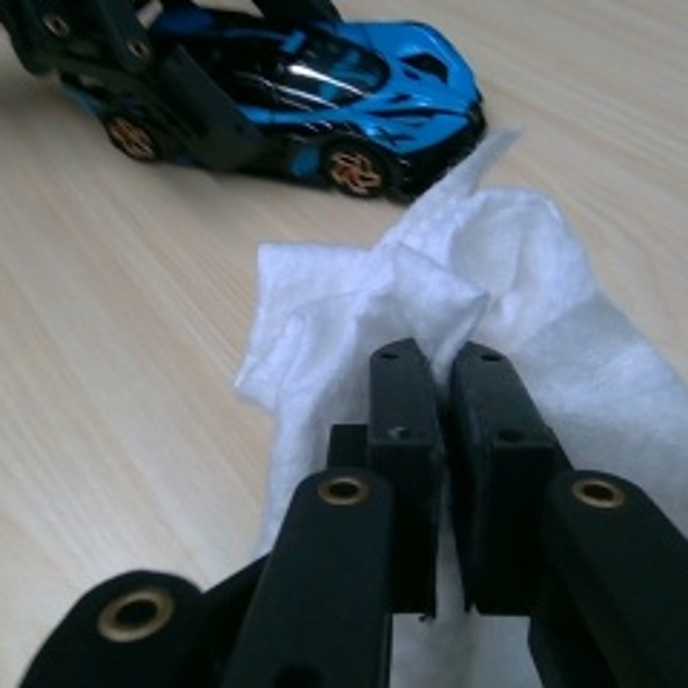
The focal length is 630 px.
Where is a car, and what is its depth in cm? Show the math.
Location: (354, 96)
Edges: (62, 77), (482, 119)
Size in pixels = sqrt((482 - 62)**2 + (119 - 77)**2) = 422 px
Real size ~ 14.4 cm
Depth = focal length * real size / size in pixels = 630 * 14.4 / 422 = 21.5 cm
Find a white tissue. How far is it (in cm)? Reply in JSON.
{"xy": [523, 282], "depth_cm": 12.9}
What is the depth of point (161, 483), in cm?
15.8
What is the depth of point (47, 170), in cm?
24.2
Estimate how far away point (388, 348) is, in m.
0.107
